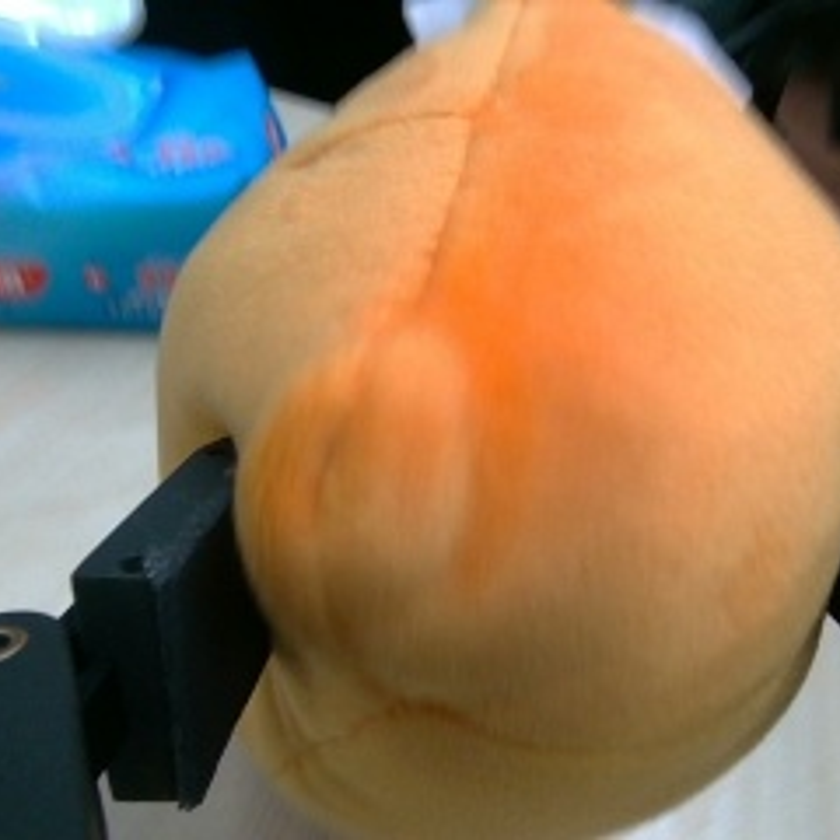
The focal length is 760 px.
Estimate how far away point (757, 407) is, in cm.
7.2
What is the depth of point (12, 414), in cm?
22.7
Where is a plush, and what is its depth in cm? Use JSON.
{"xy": [530, 344], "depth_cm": 7.1}
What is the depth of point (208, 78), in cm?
29.5
